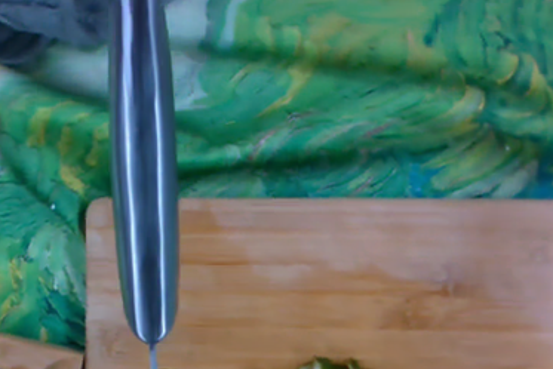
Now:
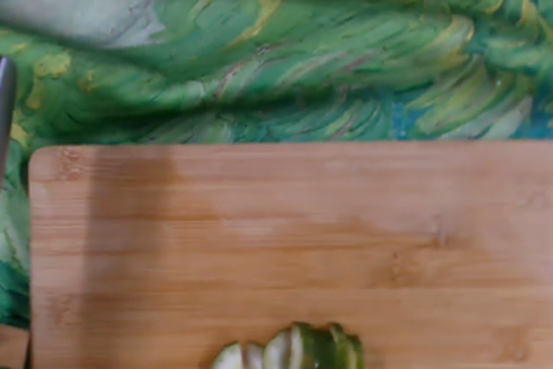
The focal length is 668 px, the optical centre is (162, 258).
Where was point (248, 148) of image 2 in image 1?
[278, 203]
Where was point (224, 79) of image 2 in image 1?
[258, 144]
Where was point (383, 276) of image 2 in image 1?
[396, 318]
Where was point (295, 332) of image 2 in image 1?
[316, 366]
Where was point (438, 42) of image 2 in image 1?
[452, 112]
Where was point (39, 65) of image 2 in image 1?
[98, 131]
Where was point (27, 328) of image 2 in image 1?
[82, 354]
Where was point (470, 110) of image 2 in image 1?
[481, 170]
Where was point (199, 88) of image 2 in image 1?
[235, 151]
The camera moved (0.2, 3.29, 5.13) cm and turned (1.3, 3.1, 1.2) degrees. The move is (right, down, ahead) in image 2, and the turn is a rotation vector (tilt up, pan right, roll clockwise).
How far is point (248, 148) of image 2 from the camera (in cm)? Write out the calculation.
Same point in image 1: (278, 203)
Lens distortion: small
Without the rotation = (278, 203) rotated by (-1.3, -3.1, -1.2) degrees = (240, 217)
Disparity in y = 217 - 148 = 69 px
Pixels from centre = 217 - 258 = -41 px
Depth = (focal length × move down - pixels from centre × move ahead) / disparity = (668 × 3.29 - (-41) × 5.13) / 69 = (2197.72 - (-210.33)) / 69 = 2408.05 / 69 = 34.9 cm
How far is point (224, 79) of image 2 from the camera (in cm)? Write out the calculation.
Same point in image 1: (258, 144)
Lens distortion: small
Without the rotation = (258, 144) rotated by (-1.3, -3.1, -1.2) degrees = (219, 159)
Disparity in y = 159 - 79 = 80 px
Pixels from centre = 159 - 258 = -99 px
Depth = (focal length × move down - pixels from centre × move ahead) / disparity = (668 × 3.29 - (-99) × 5.13) / 80 = (2197.72 - (-507.87)) / 80 = 2705.59 / 80 = 33.8 cm
